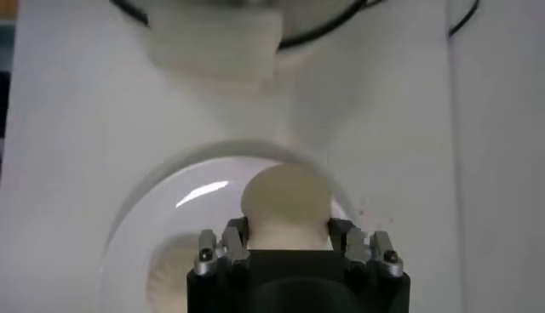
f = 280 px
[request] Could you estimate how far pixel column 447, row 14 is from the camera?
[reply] 46.4 cm
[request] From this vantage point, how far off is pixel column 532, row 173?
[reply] 45.8 cm
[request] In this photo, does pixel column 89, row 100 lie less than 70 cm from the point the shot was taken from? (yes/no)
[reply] Yes
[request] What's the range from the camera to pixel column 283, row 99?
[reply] 40.7 cm
